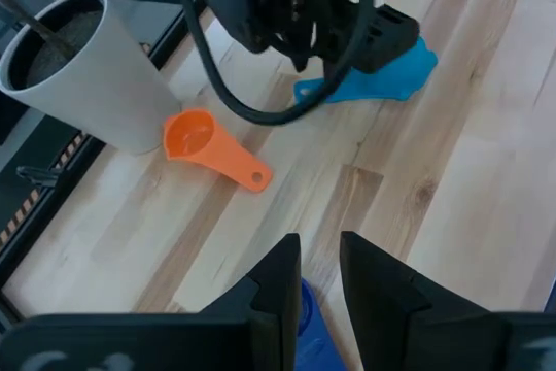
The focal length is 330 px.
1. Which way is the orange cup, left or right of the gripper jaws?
left
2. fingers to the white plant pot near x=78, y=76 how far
approximately 30.0 centimeters
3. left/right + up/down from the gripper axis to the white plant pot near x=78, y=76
20.0 centimeters to the left / 4.9 centimeters up
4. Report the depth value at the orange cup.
approximately 34.2 centimeters
